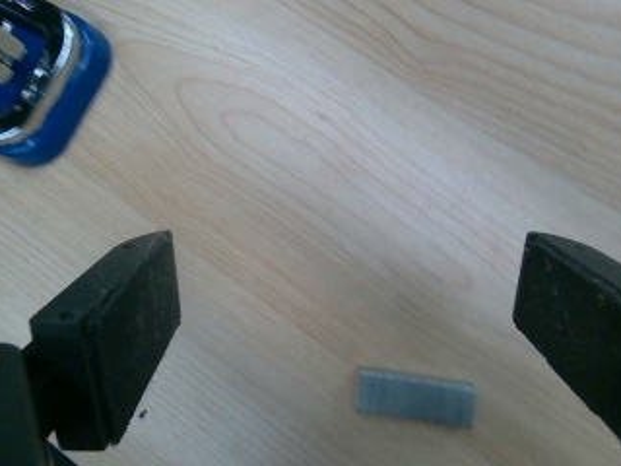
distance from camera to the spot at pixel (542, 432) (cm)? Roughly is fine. The spot at pixel (542, 432) sits about 13 centimetres away.
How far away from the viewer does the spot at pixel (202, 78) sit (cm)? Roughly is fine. About 15 centimetres from the camera.
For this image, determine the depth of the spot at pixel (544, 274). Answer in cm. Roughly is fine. Roughly 8 centimetres.
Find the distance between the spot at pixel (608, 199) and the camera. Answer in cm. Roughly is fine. Depth: 14 centimetres.
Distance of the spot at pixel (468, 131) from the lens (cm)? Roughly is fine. 14 centimetres, roughly.
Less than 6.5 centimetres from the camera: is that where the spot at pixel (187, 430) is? No
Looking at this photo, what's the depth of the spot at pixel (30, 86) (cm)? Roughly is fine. About 14 centimetres from the camera.
